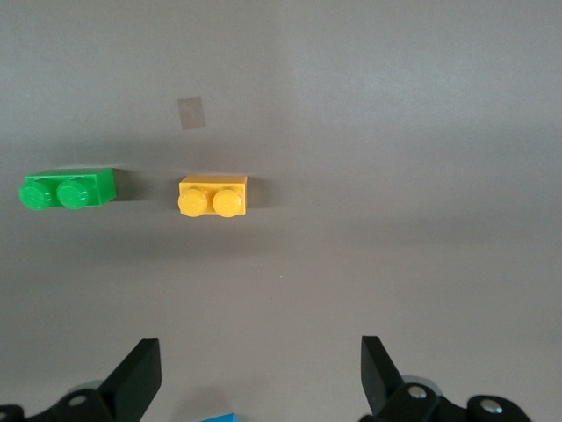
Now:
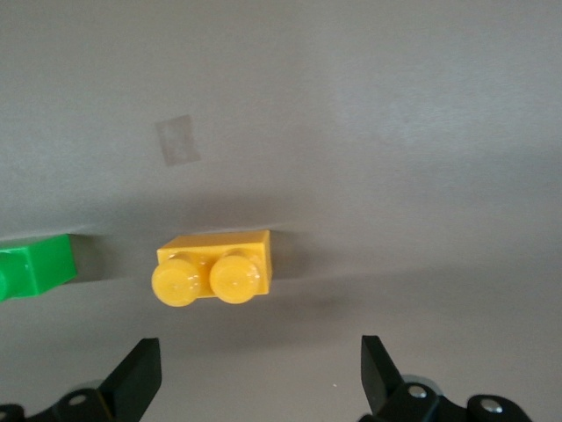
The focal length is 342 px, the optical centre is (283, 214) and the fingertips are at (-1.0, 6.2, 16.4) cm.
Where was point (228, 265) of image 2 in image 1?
[224, 195]
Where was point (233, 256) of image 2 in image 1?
[227, 190]
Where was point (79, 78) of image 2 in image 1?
[122, 62]
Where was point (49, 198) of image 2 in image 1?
[100, 142]
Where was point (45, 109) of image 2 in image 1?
[97, 81]
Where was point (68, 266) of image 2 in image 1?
[111, 190]
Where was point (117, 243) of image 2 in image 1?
[145, 177]
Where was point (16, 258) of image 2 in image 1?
[88, 181]
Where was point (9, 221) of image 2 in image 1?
[70, 155]
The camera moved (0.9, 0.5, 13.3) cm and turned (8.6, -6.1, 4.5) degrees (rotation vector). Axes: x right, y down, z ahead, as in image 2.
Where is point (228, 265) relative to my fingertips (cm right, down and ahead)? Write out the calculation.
Same point in image 1: (224, 195)
Lens distortion: small
Without the rotation = (224, 195) rotated by (-8.6, 6.1, -4.5) degrees = (262, 250)
Parallax in x = 262 - 228 = 34 px
Pixels from centre = 262 - 283 = -21 px
Depth = (focal length * move right - pixels from centre * move ahead) / parallax = (342 * 0.9 - (-21) * 13.3) / 34 = (307.8 - (-279.3)) / 34 = 587.1 / 34 = 17.3 cm
Right of the camera = (x - centre x) * depth / focal length = (228 - 283) * 17.3 / 342 = -2.8 cm
Down from the camera = (y - centre y) * depth / focal length = (265 - 214) * 17.3 / 342 = 2.6 cm
Offset = (right, down, depth) - fingertips = (-2.8, 2.6, 17.3) - (-1.0, 6.2, 16.4) = (-1.8, -3.6, 0.9) cm
If I closed now, would that point be between the fingertips? no
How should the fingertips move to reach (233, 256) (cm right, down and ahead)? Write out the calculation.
Same point in image 1: (227, 190)
Lens distortion: small
Without the rotation = (227, 190) rotated by (-8.6, 6.1, -4.5) degrees = (264, 244)
Parallax in x = 264 - 233 = 31 px
Pixels from centre = 264 - 283 = -19 px
Depth = (focal length * move right - pixels from centre * move ahead) / parallax = (342 * 0.9 - (-19) * 13.3) / 31 = (307.8 - (-252.7)) / 31 = 560.5 / 31 = 18.1 cm
Right of the camera = (x - centre x) * depth / focal length = (233 - 283) * 18.1 / 342 = -2.6 cm
Down from the camera = (y - centre y) * depth / focal length = (256 - 214) * 18.1 / 342 = 2.2 cm
Offset = (right, down, depth) - fingertips = (-2.6, 2.2, 18.1) - (-1.0, 6.2, 16.4) = (-1.6, -4.0, 1.7) cm
If I closed now, would that point be between the fingertips? no
